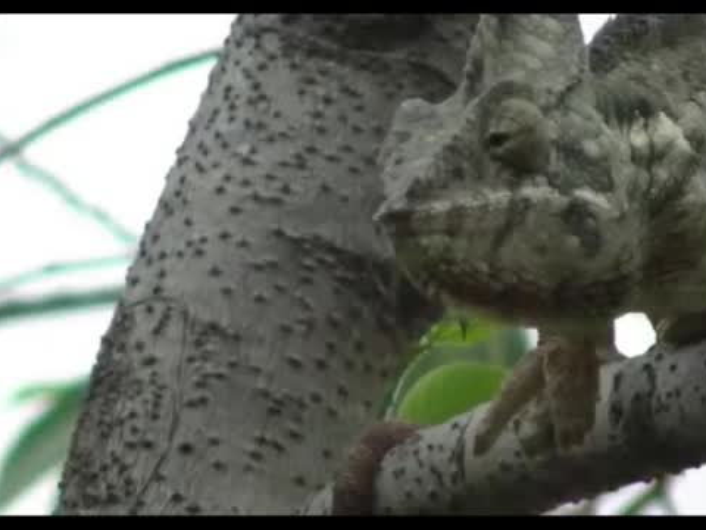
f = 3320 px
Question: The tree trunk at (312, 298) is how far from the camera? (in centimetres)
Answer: Approx. 94.1 centimetres

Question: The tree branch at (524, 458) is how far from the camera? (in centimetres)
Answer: Approx. 77.6 centimetres

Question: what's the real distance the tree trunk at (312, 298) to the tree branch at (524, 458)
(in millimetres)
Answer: Approx. 175 millimetres

